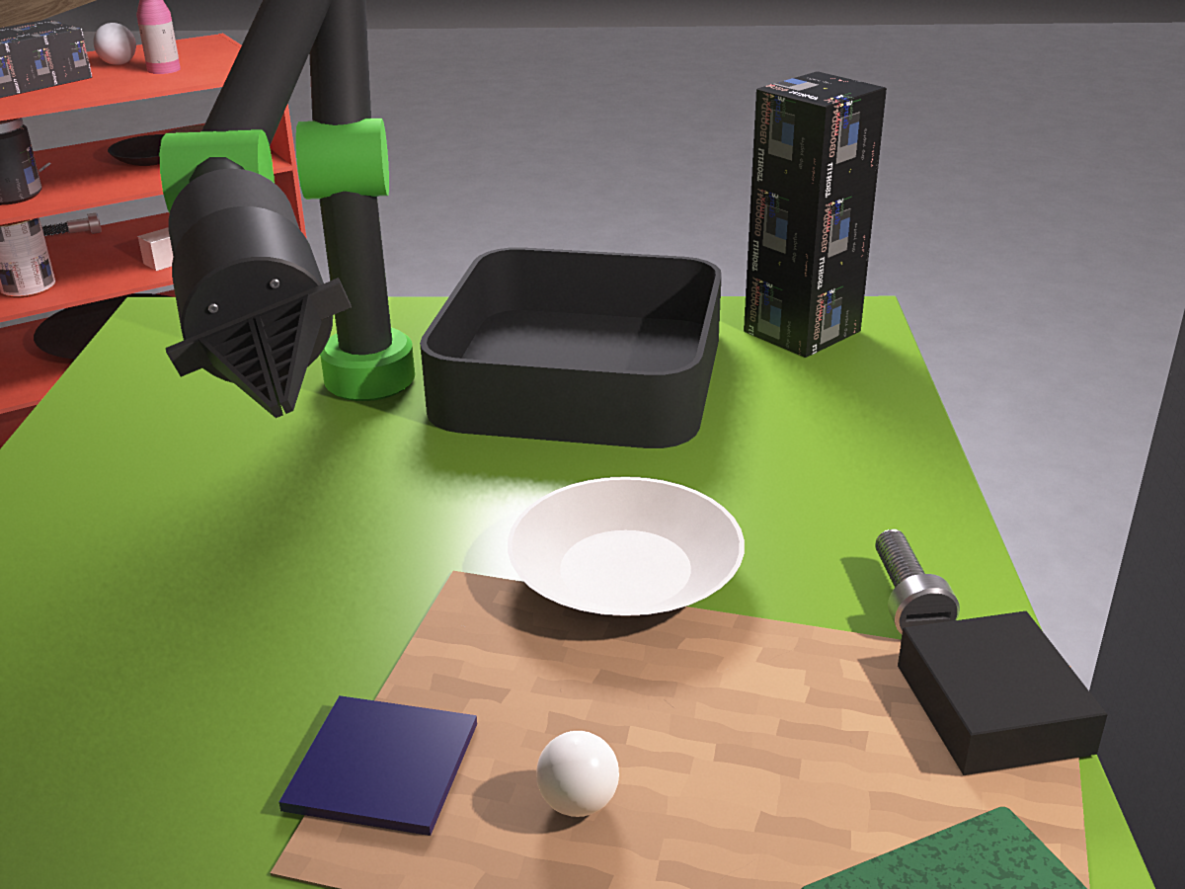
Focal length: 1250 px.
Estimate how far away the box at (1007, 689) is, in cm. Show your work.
Real size ≈ 8.2 cm
Endpoints: (920, 703), (1078, 678)
Apparent size = √((1078 − 920)² + (703 − 678)²) = 160 px
Depth = focal length × real size / apparent size = 1250 × 8.2 / 160 = 64.1 cm
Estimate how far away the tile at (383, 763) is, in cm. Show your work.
Real size ≈ 8.0 cm
Endpoints: (308, 751), (455, 776)
Apparent size = √((455 − 308)² + (776 − 751)²) = 149 px
Depth = focal length × real size / apparent size = 1250 × 8.0 / 149 = 67.1 cm
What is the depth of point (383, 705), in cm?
67.8
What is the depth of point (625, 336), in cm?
107.6
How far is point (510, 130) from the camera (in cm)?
371.1
